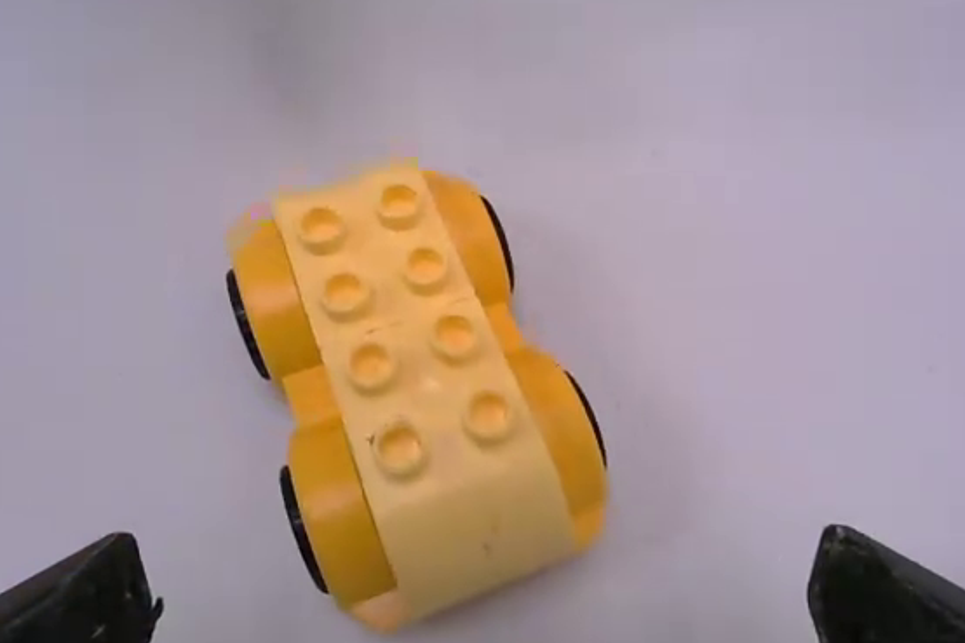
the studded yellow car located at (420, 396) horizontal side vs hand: Left.
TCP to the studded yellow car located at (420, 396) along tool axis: 0.033 m.
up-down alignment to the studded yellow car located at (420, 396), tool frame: Up: 0.007 m.
